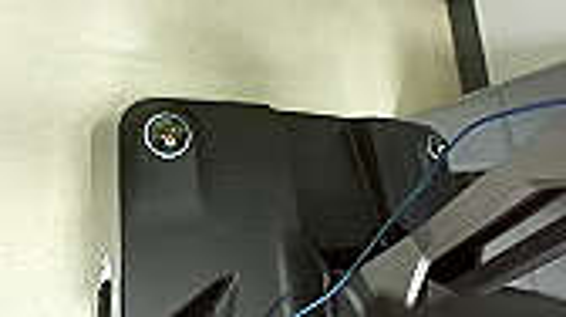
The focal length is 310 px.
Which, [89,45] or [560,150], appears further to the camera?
[89,45]

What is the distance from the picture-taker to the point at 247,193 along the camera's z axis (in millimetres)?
407

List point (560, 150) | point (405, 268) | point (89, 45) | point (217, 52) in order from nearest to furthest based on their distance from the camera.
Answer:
point (560, 150)
point (405, 268)
point (89, 45)
point (217, 52)

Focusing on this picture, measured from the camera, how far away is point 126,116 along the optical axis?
14.08 inches

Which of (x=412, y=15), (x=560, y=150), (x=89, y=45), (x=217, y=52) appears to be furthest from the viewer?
(x=412, y=15)

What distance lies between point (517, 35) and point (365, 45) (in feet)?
2.096

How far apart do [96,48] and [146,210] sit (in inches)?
18.01

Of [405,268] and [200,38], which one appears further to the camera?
[200,38]

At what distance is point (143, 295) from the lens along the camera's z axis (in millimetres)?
333

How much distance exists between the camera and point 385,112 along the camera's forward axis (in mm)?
1068

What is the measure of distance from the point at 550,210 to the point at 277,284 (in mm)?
291

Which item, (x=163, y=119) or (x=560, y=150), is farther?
(x=163, y=119)

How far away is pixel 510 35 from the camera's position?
1199 millimetres

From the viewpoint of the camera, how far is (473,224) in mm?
286

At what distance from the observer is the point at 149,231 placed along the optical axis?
1.148 feet

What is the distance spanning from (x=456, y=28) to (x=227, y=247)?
4.796 ft

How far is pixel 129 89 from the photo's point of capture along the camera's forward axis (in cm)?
64.8

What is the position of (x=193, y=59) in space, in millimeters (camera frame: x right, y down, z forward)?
(-214, -239, 734)

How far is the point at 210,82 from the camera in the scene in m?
0.748

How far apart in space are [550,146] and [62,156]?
2.324ft

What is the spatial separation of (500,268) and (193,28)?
29.63 inches

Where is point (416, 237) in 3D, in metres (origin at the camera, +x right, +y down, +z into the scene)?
(0.140, 0.083, 0.321)

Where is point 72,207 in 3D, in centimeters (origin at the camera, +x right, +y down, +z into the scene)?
(-39.2, 9.1, 56.8)
